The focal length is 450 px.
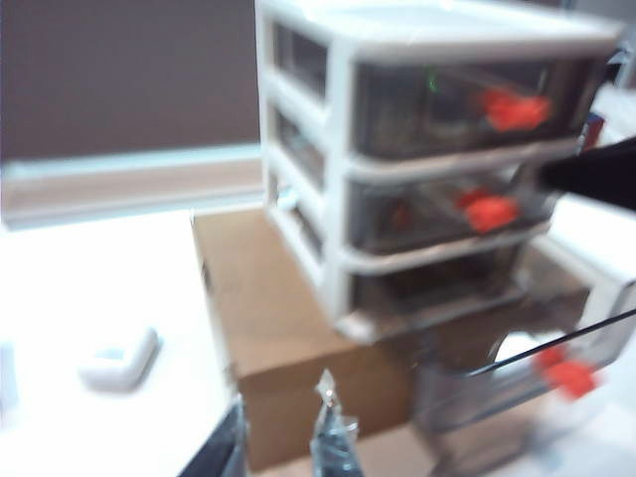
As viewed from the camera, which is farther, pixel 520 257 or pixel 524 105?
pixel 520 257

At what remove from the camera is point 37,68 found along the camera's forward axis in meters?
0.522

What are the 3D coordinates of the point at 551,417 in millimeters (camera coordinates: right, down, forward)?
(155, 123, 314)

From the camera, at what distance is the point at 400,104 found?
19.0 cm

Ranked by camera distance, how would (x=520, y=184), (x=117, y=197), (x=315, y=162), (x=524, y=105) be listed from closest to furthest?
1. (x=524, y=105)
2. (x=520, y=184)
3. (x=315, y=162)
4. (x=117, y=197)

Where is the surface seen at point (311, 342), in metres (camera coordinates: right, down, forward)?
(-0.008, 0.056, 0.244)

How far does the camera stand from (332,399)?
264 mm

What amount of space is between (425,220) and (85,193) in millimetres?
487

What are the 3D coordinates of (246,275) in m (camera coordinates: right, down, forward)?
(-0.051, 0.023, 0.290)

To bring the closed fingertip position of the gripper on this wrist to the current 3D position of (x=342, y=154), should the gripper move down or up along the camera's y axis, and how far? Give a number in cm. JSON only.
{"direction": "up", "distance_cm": 7.6}

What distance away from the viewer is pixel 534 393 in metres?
0.232

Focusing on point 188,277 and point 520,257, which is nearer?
point 520,257

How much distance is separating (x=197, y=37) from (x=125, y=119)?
0.459 ft

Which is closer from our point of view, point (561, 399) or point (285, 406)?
point (285, 406)

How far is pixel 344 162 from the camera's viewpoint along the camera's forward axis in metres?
0.200

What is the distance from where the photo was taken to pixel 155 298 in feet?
1.330

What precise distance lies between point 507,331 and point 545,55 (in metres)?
0.162

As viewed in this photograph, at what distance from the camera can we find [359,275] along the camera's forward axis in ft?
0.796

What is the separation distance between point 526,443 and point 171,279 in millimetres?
322

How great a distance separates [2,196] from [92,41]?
22.0 cm

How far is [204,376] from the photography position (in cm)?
33.3

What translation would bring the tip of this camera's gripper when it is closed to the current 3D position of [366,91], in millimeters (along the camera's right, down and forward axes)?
(25, -98, 90)

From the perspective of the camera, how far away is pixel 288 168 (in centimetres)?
28.7

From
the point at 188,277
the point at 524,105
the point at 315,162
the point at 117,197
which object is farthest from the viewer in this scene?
the point at 117,197

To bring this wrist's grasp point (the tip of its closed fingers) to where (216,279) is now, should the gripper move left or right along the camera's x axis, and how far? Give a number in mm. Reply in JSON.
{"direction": "left", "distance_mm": 61}

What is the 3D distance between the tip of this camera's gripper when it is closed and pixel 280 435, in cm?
18.8

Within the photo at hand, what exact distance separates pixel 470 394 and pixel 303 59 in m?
0.210
